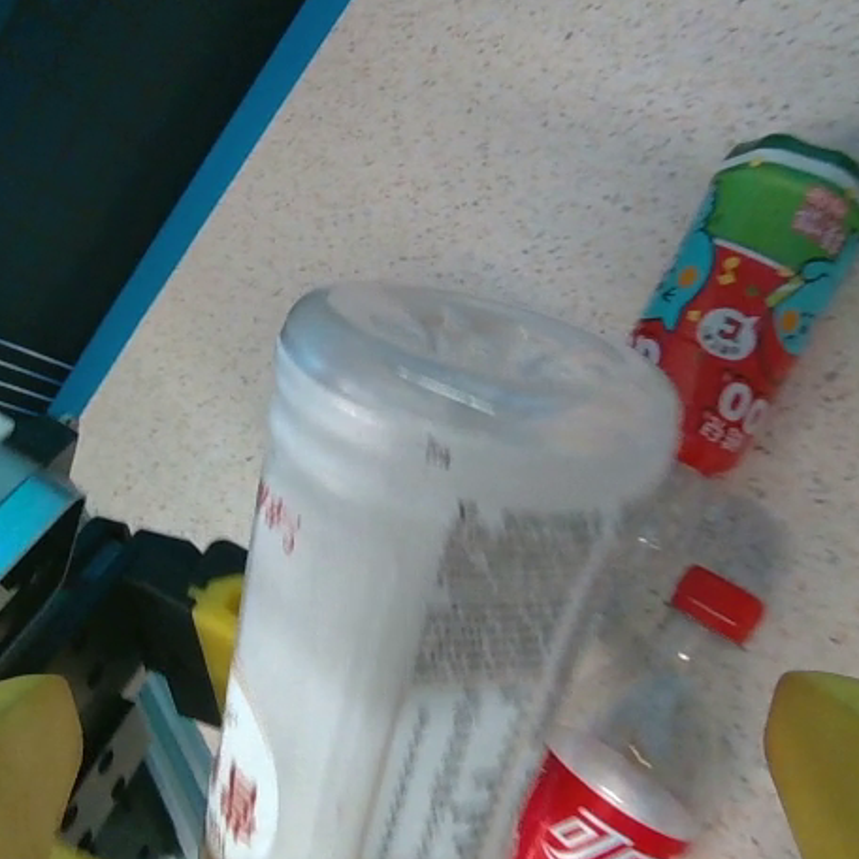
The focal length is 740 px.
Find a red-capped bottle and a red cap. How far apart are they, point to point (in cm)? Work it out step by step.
Red-capped bottle: pixel (618, 809), depth ≈ 23.9 cm
Red cap: pixel (711, 599), depth ≈ 25.5 cm
Offset in the image plane ≈ 7.4 cm
Depth offset = 25.5 - 23.9 = 1.6 cm
Straight-line distance = sqrt(offset in the image plane^2 + depth offset^2) = sqrt(7.4^2 + 1.6^2) = 7.6 cm
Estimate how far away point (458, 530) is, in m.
0.105
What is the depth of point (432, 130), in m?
0.466
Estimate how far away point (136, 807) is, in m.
0.434
